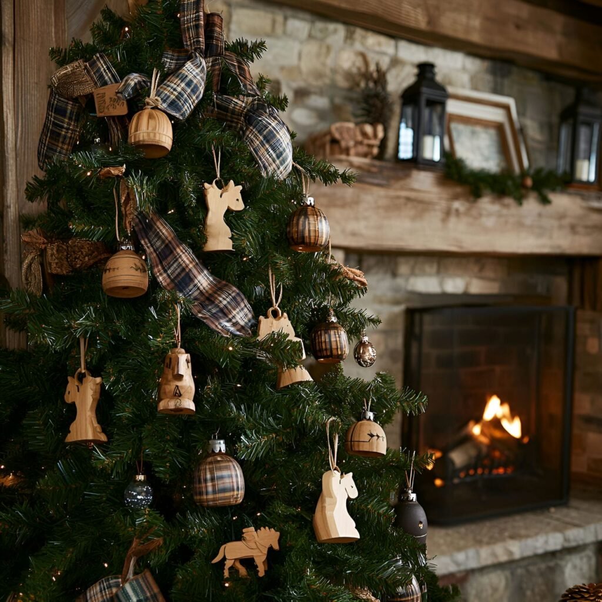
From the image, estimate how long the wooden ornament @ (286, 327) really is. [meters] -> About 0.092 meters, I think.
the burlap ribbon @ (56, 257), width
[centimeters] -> Close to 6.0 centimeters.
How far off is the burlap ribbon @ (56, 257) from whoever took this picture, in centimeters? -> 133.4 centimeters or so.
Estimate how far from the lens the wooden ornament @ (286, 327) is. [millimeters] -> It's about 1292 millimeters away.
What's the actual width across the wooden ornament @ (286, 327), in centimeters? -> My estimate is 4.8 centimeters.
